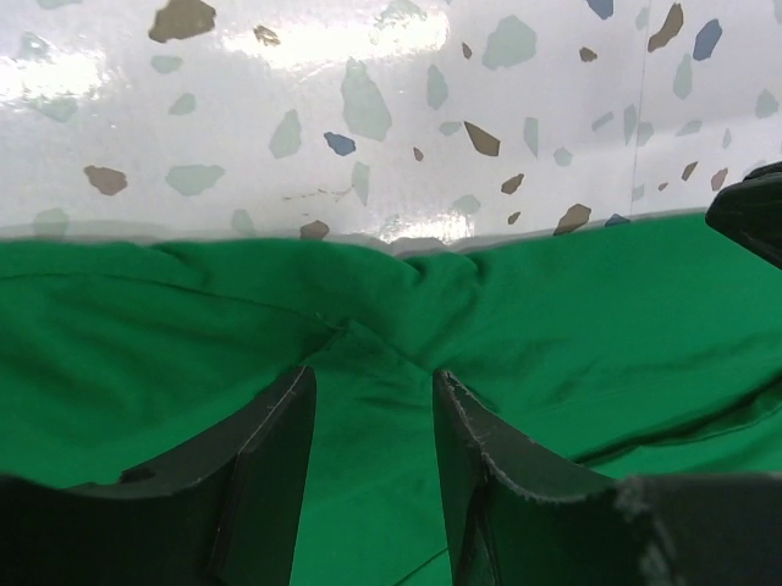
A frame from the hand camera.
- The distance from the gripper fingertips to the fabric at (623, 335) is what? Report lengths in inches. Return JSON.
- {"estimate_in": 5.7}
